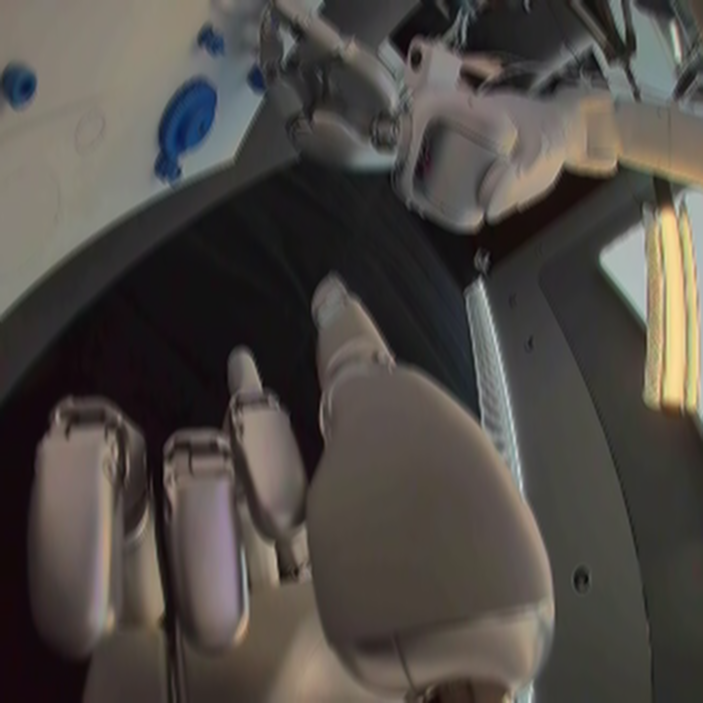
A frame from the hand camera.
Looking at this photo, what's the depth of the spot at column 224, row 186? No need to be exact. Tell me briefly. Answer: Close to 423 mm.
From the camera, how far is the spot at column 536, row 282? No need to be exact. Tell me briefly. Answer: The depth is 2434 mm.
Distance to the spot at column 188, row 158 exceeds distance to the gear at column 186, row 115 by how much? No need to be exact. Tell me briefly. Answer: My estimate is 67 mm.
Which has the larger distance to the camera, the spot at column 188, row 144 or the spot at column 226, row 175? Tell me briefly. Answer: The spot at column 226, row 175 is farther.
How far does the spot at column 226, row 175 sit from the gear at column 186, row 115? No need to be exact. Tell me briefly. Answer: Close to 233 mm.
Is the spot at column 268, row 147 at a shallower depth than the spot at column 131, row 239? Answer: no
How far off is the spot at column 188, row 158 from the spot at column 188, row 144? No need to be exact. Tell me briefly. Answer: My estimate is 61 mm.
